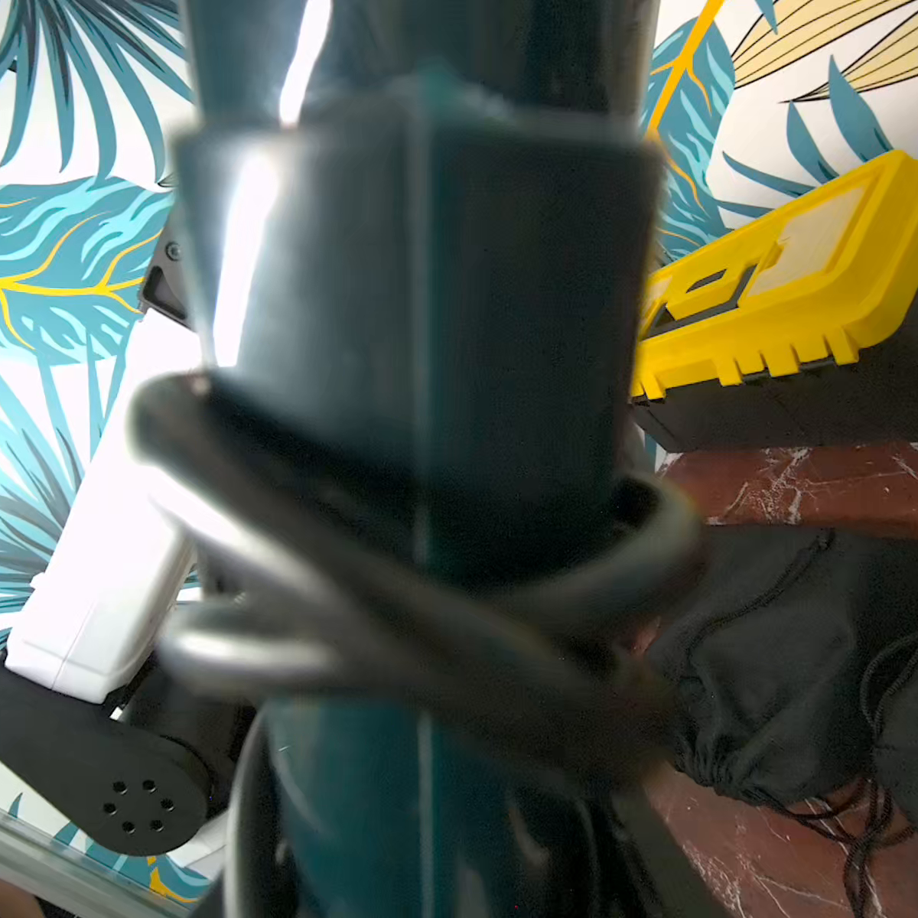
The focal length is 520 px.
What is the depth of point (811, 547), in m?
0.387
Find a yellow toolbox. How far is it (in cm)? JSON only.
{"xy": [825, 330], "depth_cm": 39.0}
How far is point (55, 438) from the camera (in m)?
0.560
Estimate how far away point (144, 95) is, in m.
0.560
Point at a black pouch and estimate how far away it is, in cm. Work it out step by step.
Position in the image: (810, 594)
Edges: (719, 793), (840, 529)
Span in the image = √((840 - 719)² + (793 - 529)²) = 290 px
True span ≈ 19.5 cm
Distance from the camera = focal length · true span / span in the image = 520 · 19.5 / 290 = 35.0 cm
